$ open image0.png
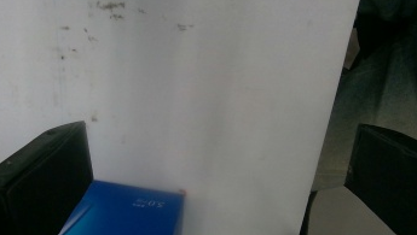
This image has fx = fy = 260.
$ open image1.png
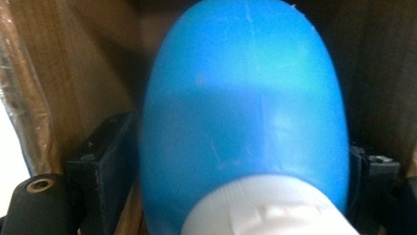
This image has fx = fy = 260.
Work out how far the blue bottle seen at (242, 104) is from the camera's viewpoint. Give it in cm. 6.8
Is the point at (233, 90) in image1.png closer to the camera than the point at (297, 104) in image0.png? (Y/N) Y
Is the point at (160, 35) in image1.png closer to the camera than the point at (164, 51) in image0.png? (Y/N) Y
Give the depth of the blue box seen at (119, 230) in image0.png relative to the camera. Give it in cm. 24.1
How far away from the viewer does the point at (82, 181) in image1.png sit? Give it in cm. 6.9
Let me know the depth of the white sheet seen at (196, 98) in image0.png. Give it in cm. 28.4
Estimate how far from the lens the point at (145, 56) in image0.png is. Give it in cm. 27.6
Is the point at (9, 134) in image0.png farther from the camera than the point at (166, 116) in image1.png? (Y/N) Y
